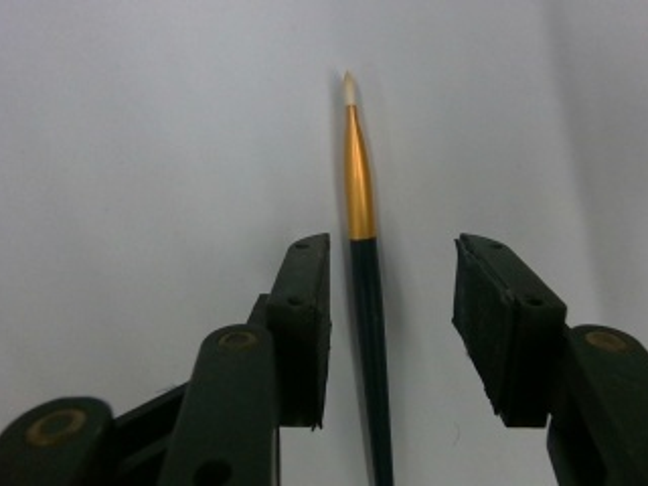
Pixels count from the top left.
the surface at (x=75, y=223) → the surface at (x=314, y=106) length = 2.8 inches
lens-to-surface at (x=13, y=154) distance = 4.5 inches
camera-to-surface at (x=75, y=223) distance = 4.7 inches
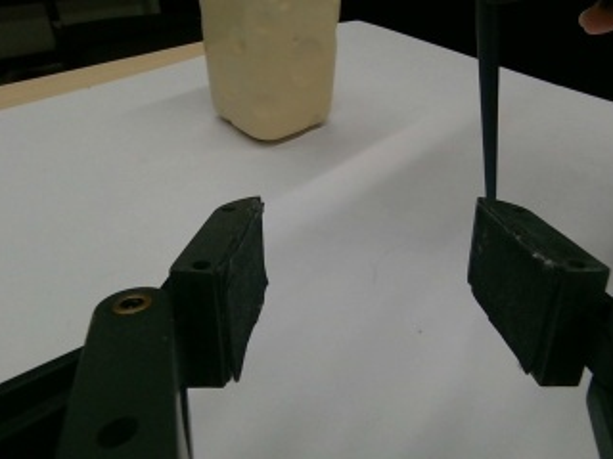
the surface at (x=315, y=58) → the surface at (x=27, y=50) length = 61.4 inches
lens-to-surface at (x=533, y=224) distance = 3.5 inches
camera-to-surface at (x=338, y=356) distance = 7.8 inches
